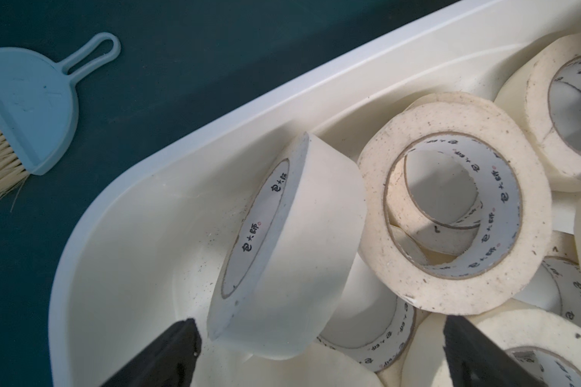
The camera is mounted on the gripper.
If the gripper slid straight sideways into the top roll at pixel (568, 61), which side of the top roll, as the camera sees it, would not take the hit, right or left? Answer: right
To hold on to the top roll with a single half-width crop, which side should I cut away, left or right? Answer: left
